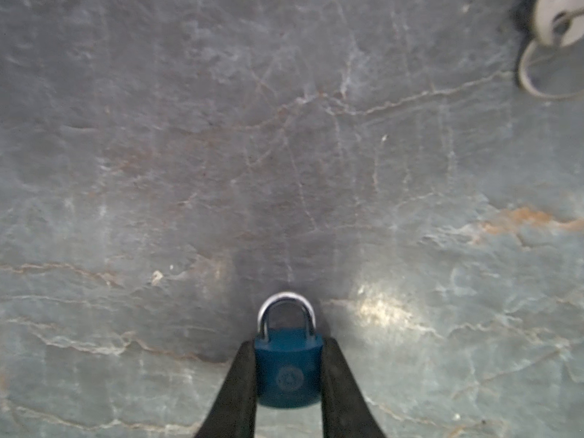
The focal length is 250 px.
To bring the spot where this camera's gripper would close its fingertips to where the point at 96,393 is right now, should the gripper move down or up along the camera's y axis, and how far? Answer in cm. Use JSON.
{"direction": "down", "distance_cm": 2.1}

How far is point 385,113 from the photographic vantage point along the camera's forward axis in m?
0.079

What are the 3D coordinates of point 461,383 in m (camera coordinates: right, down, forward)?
(0.068, 0.063, 0.104)

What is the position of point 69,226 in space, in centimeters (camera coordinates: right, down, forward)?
(-8.1, 0.2, 8.7)

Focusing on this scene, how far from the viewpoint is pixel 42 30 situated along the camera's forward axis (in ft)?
0.237

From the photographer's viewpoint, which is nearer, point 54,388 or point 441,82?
point 441,82

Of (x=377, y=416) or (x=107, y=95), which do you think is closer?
(x=107, y=95)

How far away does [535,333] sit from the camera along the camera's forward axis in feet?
0.323

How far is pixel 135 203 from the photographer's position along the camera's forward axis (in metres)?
0.085

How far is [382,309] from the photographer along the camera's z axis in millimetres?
95

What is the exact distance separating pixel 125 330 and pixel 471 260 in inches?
5.29

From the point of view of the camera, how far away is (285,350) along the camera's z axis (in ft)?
0.282

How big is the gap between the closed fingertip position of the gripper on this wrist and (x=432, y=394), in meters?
0.065

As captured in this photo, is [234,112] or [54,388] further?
[54,388]

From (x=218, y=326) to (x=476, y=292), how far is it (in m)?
0.098

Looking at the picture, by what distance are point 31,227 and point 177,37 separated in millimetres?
83

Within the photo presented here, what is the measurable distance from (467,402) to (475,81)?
115 millimetres

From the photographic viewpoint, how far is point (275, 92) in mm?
77

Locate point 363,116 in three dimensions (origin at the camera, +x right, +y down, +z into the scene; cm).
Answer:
(2.3, -3.1, 7.9)

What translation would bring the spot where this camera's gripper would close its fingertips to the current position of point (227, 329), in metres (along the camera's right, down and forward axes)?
(-0.021, -0.009, 0.002)

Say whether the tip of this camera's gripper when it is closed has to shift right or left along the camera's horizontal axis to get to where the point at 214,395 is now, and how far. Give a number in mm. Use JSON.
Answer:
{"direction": "left", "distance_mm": 29}

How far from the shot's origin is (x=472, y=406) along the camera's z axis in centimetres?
10.6

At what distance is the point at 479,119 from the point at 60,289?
0.525ft

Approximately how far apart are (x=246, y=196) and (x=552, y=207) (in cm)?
10.4

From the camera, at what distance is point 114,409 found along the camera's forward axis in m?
0.106
